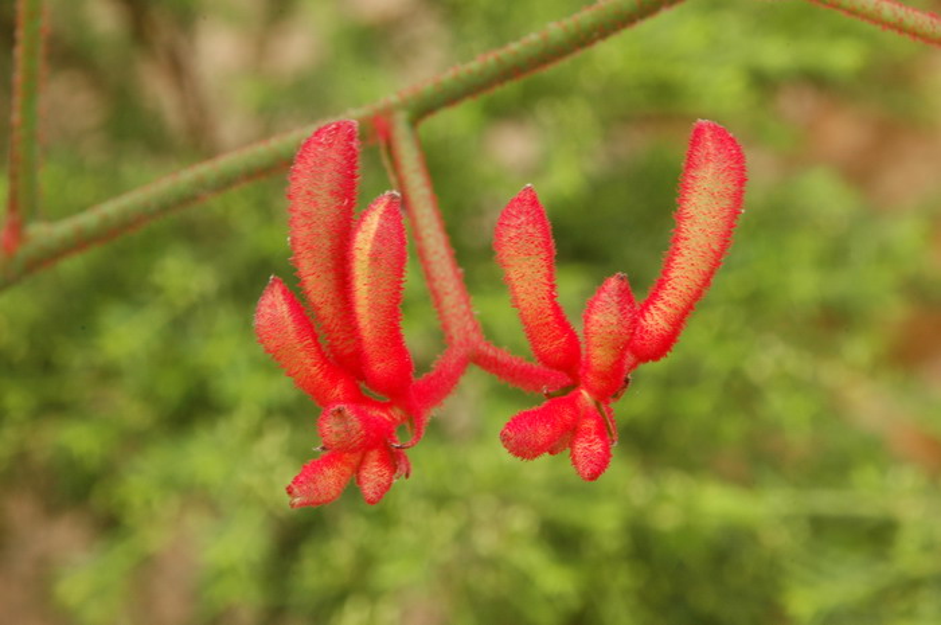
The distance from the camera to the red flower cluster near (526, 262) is 0.187 m.
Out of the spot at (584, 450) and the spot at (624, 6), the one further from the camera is the spot at (624, 6).
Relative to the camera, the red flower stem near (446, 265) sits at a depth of 0.210 m.
